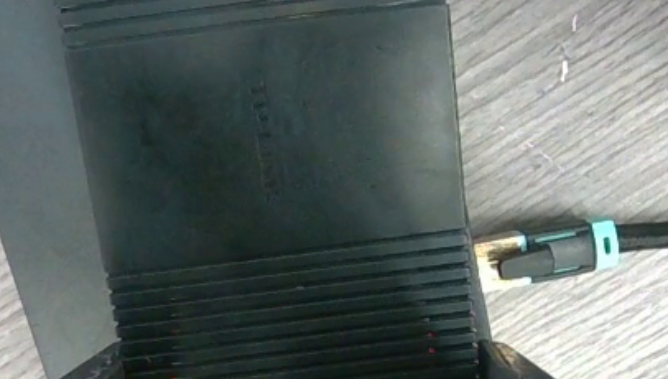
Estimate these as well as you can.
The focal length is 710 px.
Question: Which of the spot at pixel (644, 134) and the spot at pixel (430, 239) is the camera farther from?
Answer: The spot at pixel (644, 134)

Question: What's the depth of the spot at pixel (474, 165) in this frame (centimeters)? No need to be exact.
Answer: Approximately 18 cm

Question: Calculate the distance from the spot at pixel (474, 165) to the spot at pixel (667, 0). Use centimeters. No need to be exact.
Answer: Approximately 6 cm

